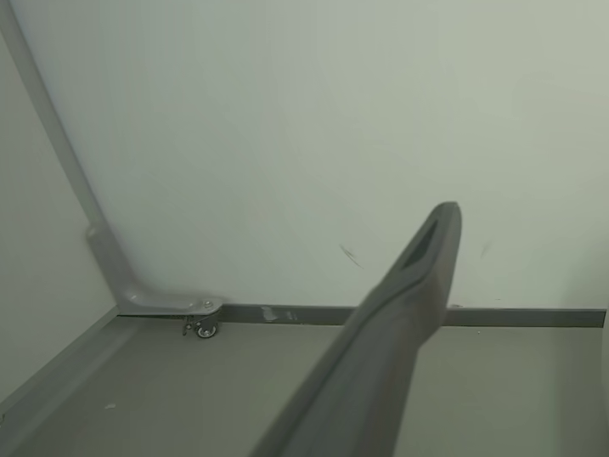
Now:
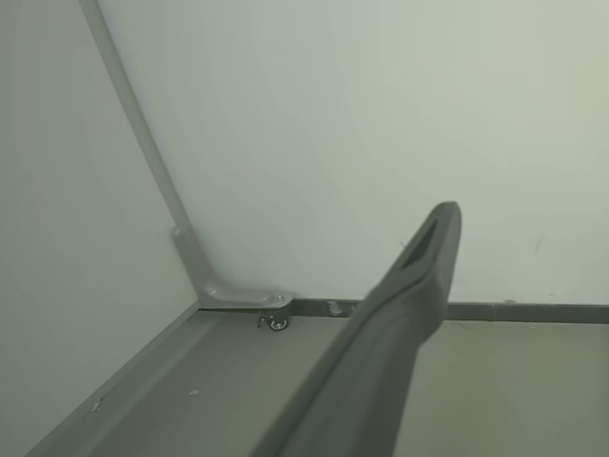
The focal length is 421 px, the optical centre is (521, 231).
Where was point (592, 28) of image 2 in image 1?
[539, 33]
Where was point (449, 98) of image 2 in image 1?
[392, 98]
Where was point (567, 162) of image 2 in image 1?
[514, 167]
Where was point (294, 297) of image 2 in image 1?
[224, 303]
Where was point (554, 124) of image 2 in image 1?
[500, 128]
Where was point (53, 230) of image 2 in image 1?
out of view
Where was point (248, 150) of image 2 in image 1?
[172, 145]
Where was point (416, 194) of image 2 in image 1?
[357, 196]
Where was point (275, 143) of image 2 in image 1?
[202, 138]
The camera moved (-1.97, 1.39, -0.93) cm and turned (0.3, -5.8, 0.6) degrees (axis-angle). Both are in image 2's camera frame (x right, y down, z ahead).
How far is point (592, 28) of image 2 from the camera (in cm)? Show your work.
In image 1: (539, 33)
Lens distortion: small
Corrected for the turn = (539, 33) rotated by (-0.3, 5.8, -0.6) degrees = (580, 33)
Parallax in x = 580 - 592 = -12 px
Pixels from centre = 580 - 521 = 59 px
Depth = (focal length * move right - pixels from centre * move ahead) / parallax = (421 * (-1.97) - 59 * (-0.93)) / (-12) = (-829.37 - (-54.87)) / (-12) = -774.5 / (-12) = 64.5 cm
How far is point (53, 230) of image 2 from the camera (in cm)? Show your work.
In image 1: out of view, so can't triangulate
Depth by eye ≈ 67.7 cm
